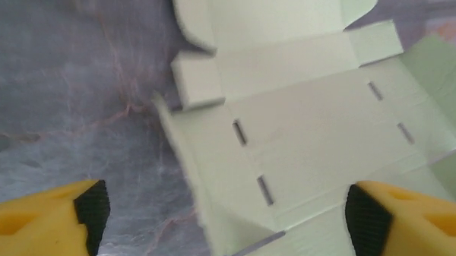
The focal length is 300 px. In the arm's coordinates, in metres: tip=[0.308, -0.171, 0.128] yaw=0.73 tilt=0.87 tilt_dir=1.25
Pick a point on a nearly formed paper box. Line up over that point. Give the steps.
Nearly formed paper box: at (304, 108)
Where the gripper would land: (84, 135)
Gap right in the image ≈ 0.161 m
Gap up in the image ≈ 0.003 m
Image right, in the arm's axes = (cos(yaw), sin(yaw)) = (cos(0.73), sin(0.73)) = (0.745, 0.667)
Image up, in the arm's axes = (-sin(yaw), cos(yaw)) = (-0.667, 0.745)
Move = gap right × image right + gap up × image up = 0.161 × (0.745, 0.667) + 0.003 × (-0.667, 0.745) = (0.118, 0.110) m
Target = tip + move = (0.308, -0.171) + (0.118, 0.110) = (0.426, -0.061) m
Distance to move = √(0.118² + 0.110²) = 0.161 m
Already lined up (within 0.02 m)? 0.161 ≥ 0.02, so no
